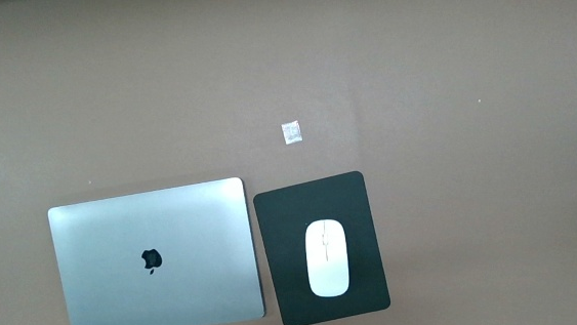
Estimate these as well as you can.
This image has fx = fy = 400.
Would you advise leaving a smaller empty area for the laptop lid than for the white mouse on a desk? no
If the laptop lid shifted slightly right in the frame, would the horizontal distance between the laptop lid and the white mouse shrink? yes
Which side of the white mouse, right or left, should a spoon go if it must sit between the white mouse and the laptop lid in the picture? left
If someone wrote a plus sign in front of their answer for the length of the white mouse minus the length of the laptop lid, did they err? yes
